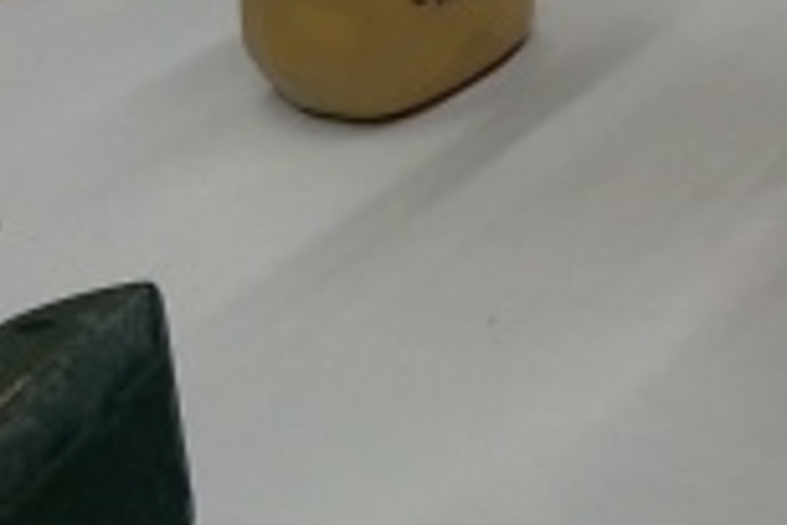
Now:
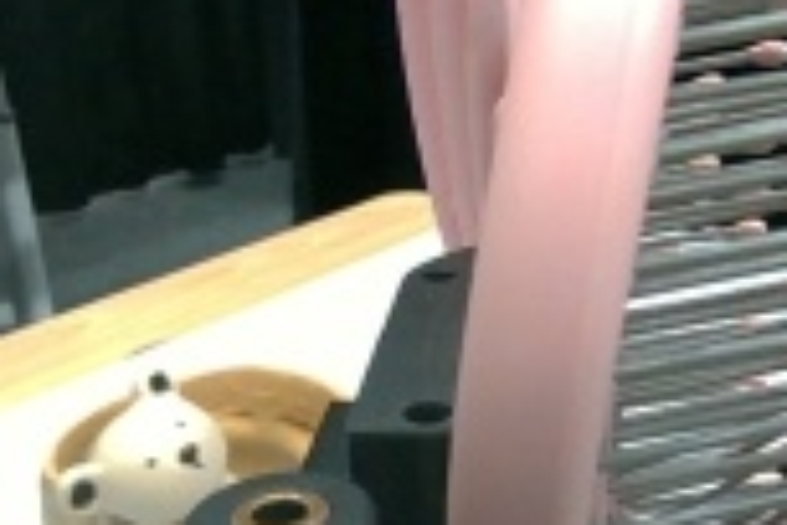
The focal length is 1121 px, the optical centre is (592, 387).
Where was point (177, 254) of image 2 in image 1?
out of view
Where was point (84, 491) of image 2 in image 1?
out of view
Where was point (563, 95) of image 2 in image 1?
out of view
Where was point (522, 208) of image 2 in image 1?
out of view
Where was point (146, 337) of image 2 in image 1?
out of view
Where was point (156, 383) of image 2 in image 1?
out of view
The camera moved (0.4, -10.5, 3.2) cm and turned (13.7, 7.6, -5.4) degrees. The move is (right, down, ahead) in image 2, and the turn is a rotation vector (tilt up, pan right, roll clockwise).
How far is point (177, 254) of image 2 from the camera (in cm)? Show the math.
In image 1: out of view, so can't triangulate
Estimated depth ≈ 215.1 cm
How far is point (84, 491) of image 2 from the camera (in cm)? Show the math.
In image 1: out of view, so can't triangulate
Estimated depth ≈ 22.6 cm
